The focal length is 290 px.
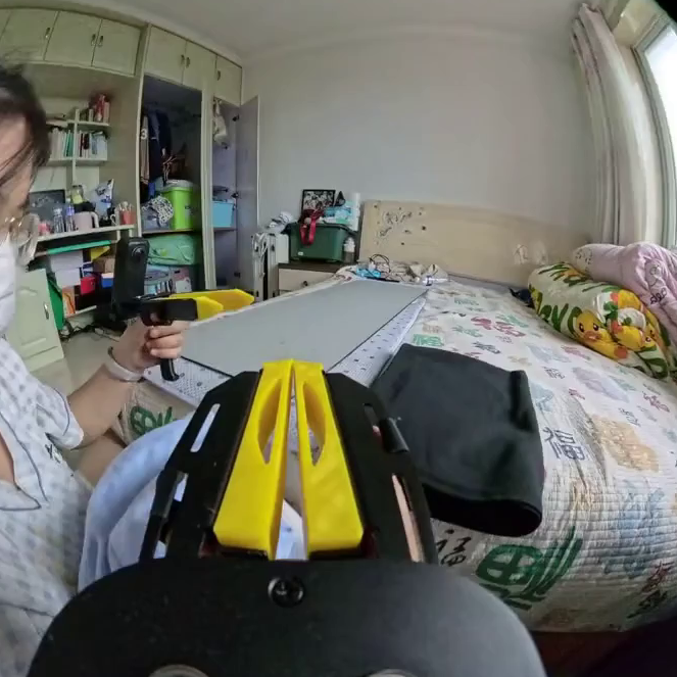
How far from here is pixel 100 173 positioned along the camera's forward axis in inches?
97.89

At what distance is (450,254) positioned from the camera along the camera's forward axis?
3214 millimetres

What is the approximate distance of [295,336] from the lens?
101.3 cm

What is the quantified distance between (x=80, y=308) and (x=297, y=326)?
3025 mm

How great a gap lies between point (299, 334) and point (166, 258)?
9.776 feet

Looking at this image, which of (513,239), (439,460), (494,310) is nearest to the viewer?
(439,460)

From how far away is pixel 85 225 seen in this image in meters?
2.066

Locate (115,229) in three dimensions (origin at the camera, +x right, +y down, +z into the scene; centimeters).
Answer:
(-228.1, -123.6, 235.2)

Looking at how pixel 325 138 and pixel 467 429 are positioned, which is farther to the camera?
pixel 325 138

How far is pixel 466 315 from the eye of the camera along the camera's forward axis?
159.0 cm

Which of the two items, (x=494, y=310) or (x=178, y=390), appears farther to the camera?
(x=494, y=310)

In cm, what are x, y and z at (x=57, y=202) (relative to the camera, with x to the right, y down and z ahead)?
(-265.2, -146.1, 178.4)

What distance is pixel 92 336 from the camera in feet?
8.340

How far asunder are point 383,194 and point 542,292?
2166mm

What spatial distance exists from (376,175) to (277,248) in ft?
5.020

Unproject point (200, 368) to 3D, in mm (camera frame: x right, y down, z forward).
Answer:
(-374, 77, 723)

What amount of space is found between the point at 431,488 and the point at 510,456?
0.180 metres

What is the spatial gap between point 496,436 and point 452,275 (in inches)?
118.72

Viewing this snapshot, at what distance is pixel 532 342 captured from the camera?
126.1cm

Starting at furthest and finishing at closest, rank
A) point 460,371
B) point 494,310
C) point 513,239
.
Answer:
point 513,239, point 494,310, point 460,371

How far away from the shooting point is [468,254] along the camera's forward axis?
10.346 ft

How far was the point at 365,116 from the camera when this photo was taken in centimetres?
308.8

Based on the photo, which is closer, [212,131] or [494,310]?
[494,310]
